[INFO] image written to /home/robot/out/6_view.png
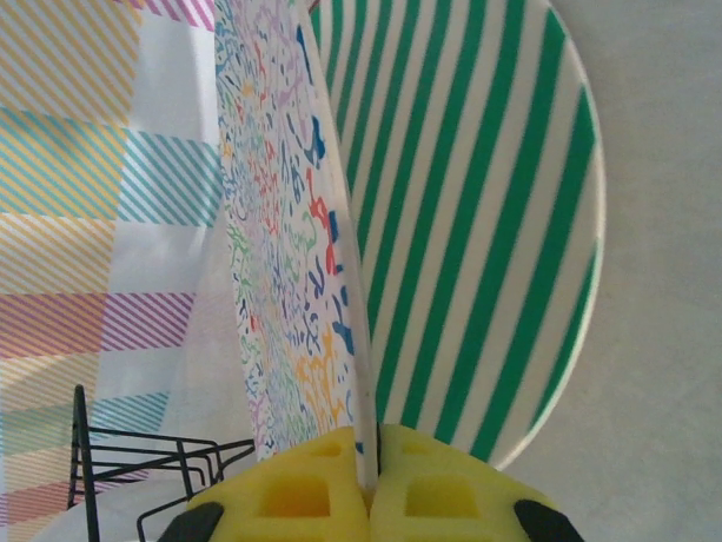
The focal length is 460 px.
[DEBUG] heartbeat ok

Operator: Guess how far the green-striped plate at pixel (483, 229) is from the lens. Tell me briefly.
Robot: Its depth is about 16.4 cm.
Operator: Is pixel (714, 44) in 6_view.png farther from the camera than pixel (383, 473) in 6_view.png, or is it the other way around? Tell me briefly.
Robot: Pixel (714, 44) in 6_view.png lies farther out.
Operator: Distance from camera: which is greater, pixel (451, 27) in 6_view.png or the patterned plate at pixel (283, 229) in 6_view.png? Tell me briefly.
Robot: The more distant is pixel (451, 27) in 6_view.png.
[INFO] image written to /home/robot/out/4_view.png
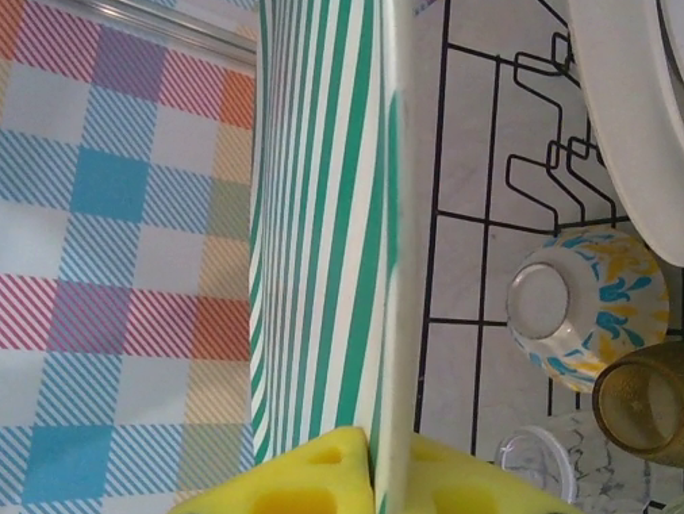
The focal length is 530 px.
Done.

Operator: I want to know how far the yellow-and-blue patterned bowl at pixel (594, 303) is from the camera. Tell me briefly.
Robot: Maybe 32.8 cm.
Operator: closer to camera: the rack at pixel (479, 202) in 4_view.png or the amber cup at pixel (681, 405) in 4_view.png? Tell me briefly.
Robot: Pretty sure it's the amber cup.
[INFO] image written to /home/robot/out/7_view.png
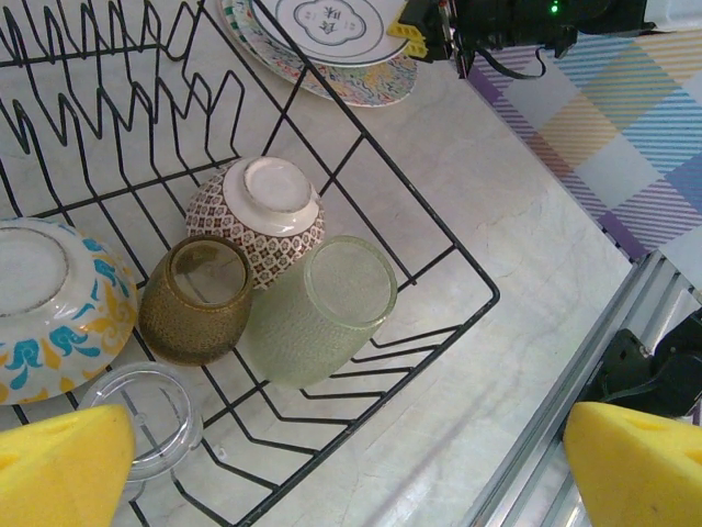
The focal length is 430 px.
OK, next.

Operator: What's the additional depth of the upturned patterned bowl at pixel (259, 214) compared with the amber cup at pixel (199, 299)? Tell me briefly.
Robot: Around 6.4 cm, I think.
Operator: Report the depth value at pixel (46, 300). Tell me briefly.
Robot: Around 23.0 cm.
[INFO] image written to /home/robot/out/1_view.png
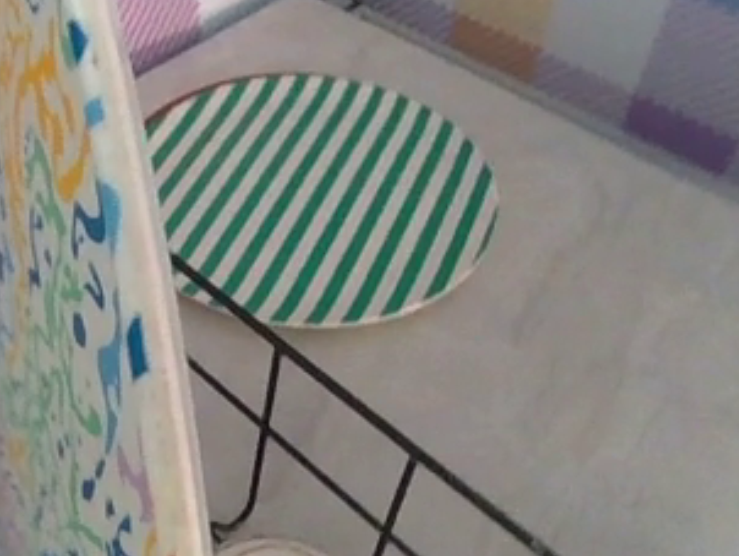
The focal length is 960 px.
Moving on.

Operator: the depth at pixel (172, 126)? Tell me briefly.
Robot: Somewhere near 69.7 cm.
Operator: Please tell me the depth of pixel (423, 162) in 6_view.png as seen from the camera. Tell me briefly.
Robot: Estimated at 18.9 cm.
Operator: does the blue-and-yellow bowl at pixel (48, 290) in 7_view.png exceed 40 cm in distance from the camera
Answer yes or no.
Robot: No.
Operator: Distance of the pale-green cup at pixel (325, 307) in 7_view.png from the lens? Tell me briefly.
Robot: 23.2 cm from the camera.
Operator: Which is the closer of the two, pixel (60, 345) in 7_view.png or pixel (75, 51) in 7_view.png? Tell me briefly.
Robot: Looks like pixel (60, 345) in 7_view.png.
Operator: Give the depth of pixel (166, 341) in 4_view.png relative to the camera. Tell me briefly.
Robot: Roughly 72.5 cm from the viewpoint.
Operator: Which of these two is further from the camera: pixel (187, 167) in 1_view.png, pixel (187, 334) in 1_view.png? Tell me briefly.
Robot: My answer is pixel (187, 167) in 1_view.png.
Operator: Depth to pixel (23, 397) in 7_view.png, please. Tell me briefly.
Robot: Approximately 24.7 cm.
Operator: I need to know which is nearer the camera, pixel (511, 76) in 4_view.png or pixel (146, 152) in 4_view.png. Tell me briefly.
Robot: Closer: pixel (511, 76) in 4_view.png
